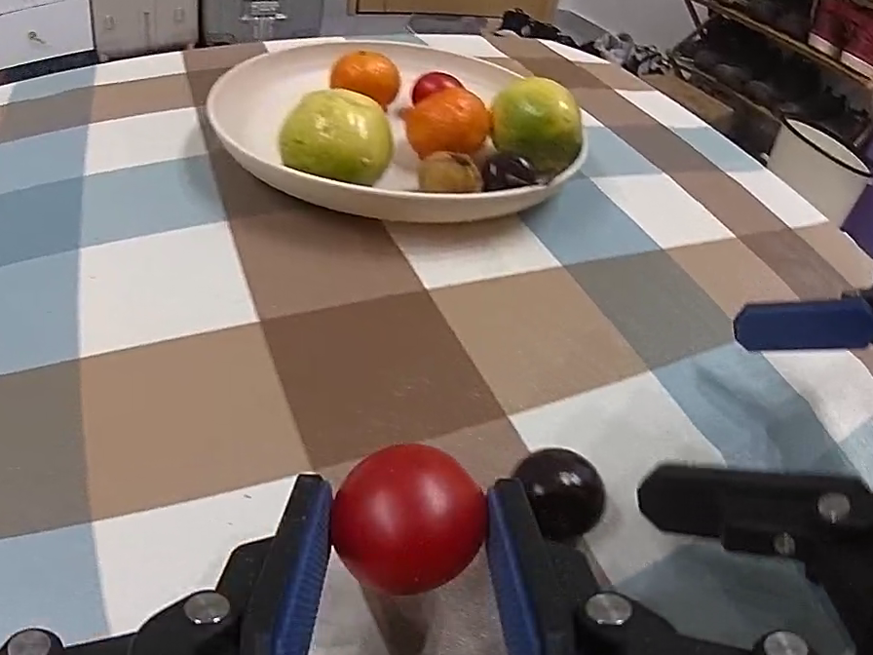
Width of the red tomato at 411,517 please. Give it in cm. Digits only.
3.0
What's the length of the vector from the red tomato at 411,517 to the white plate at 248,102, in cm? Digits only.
27.0
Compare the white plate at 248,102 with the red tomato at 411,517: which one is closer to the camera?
red tomato
